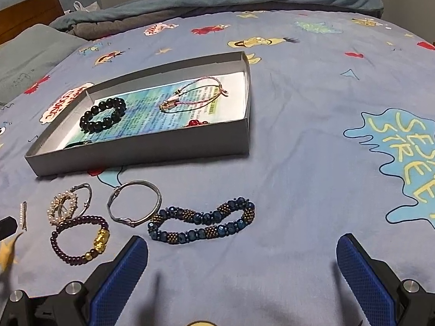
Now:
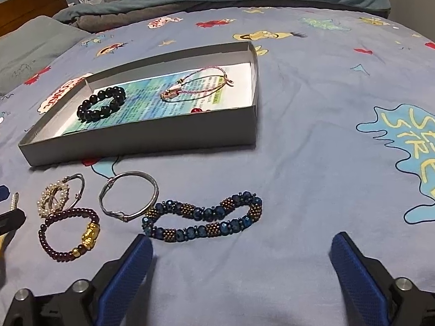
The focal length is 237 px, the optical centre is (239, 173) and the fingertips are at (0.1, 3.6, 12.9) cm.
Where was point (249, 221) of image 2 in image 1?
[243, 223]
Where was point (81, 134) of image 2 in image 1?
[85, 147]
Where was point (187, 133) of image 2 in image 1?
[186, 144]
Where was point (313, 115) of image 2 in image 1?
[303, 123]
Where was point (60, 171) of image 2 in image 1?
[67, 181]
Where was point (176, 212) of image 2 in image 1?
[178, 217]
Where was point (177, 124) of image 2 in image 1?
[176, 135]
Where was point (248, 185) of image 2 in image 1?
[242, 191]
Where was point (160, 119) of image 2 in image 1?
[159, 131]
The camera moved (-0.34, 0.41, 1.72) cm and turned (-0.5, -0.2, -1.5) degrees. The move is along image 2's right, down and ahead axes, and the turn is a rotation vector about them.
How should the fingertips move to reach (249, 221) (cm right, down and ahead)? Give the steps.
Same point in image 1: (243, 223)
Lens distortion: small
Without the rotation = (243, 223) rotated by (0.5, 0.2, 1.5) degrees = (243, 221)
Shift in x = 243 - 249 = -6 px, too small to triangulate
Estimated depth ~ 13.7 cm
Right of the camera = (x - centre x) * depth / focal length = (249 - 239) * 13.7 / 237 = 0.6 cm
Down from the camera = (y - centre y) * depth / focal length = (221 - 173) * 13.7 / 237 = 2.8 cm
Offset = (right, down, depth) - fingertips = (0.6, 2.8, 13.7) - (0.1, 3.6, 12.9) = (0.5, -0.8, 0.8) cm
If I closed now, would that point be between the fingertips? maybe
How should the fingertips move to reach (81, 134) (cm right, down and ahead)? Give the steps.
Same point in image 1: (85, 147)
Lens distortion: too large to triangulate
Estimated depth ~ 18.0 cm
Right of the camera ~ -14.5 cm
Down from the camera ~ -3.5 cm
Offset = (right, down, depth) - fingertips = (-14.5, -3.5, 18.0) - (0.1, 3.6, 12.9) = (-14.6, -7.1, 5.1) cm
If I closed now, would that point be between the fingertips? no
